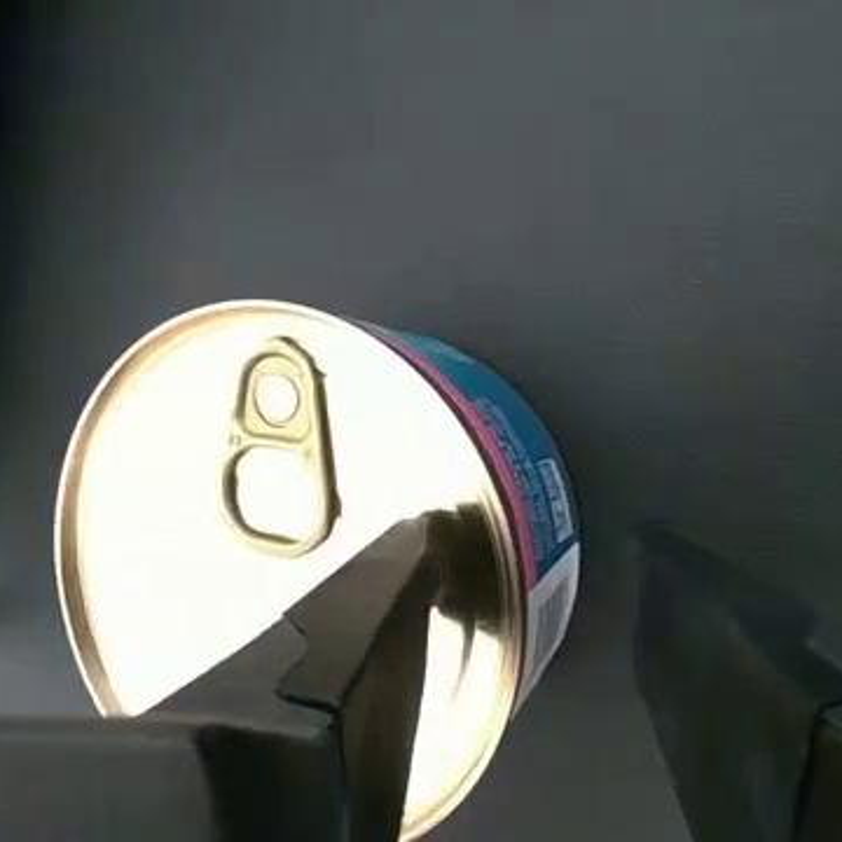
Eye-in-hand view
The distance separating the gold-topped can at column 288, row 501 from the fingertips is 0.035 m.
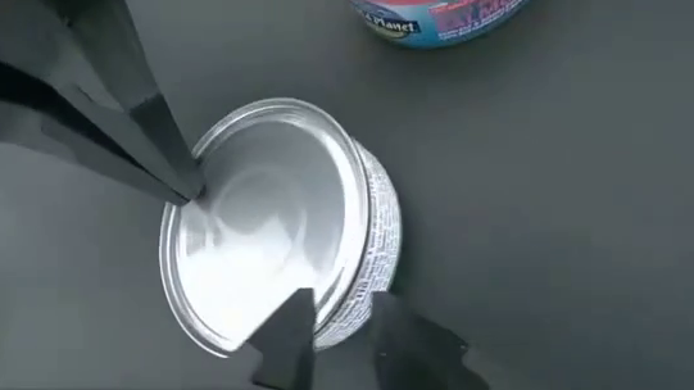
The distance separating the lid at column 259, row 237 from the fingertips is 0.047 m.
